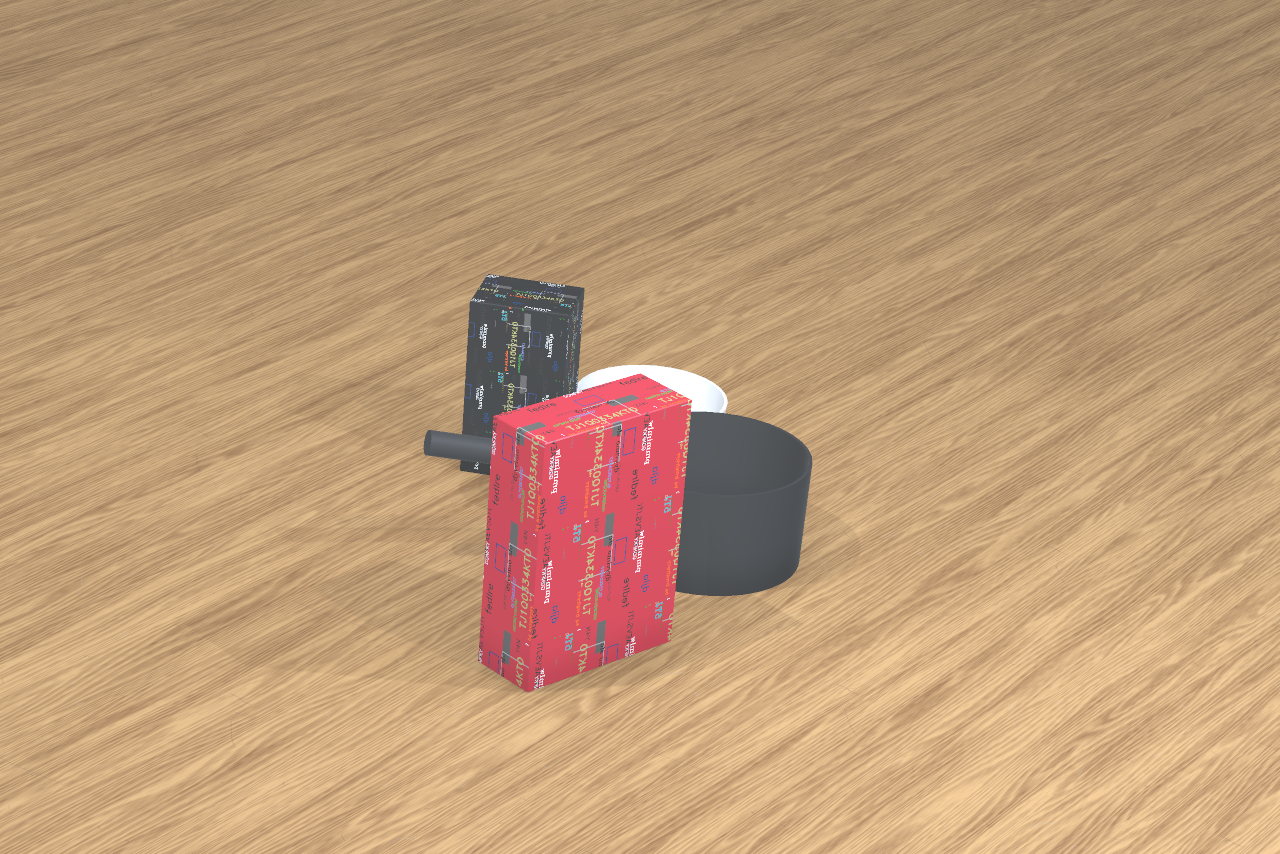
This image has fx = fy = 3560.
what depth is the box @ 583,530 at About 2.81 metres
What depth does the camera see the spot at pixel 478,658 at? About 2.87 metres
What depth does the camera see the spot at pixel 762,477 at? About 3.12 metres
depth check: the spot at pixel 515,352 beyond the spot at pixel 28,803? Return a boolean. True
What depth does the camera see the spot at pixel 613,375 at? About 3.30 metres
